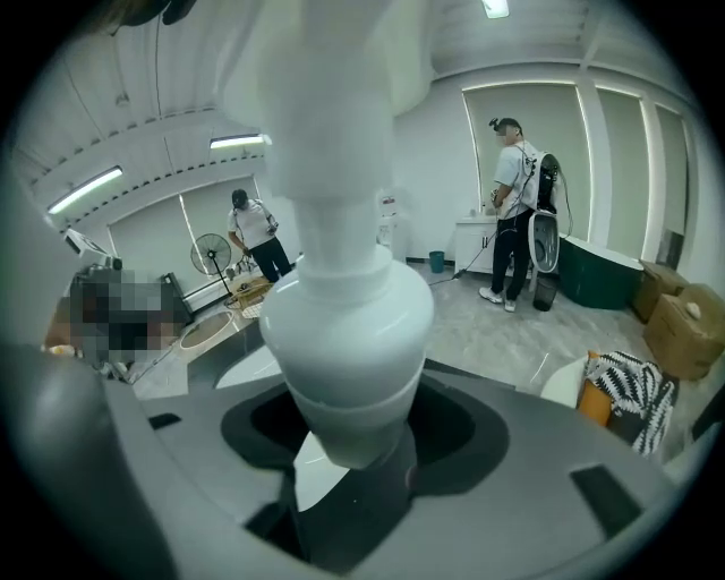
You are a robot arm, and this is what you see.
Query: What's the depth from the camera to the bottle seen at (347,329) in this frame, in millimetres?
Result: It's roughly 42 mm from the lens.
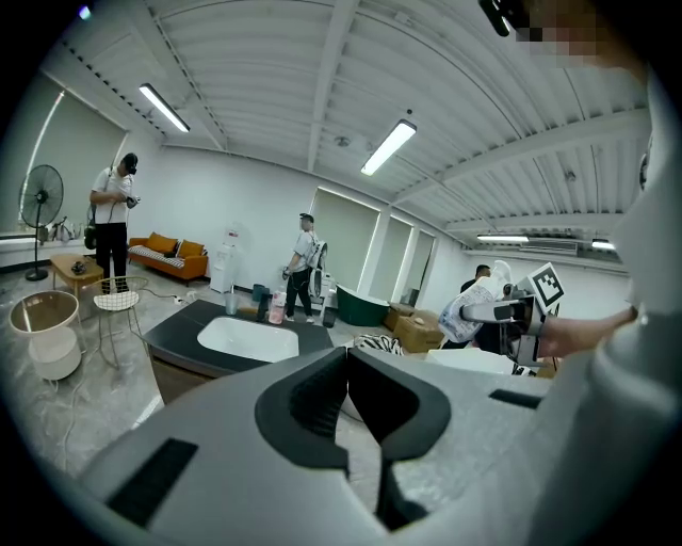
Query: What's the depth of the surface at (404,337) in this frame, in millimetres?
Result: It's roughly 2595 mm from the lens.
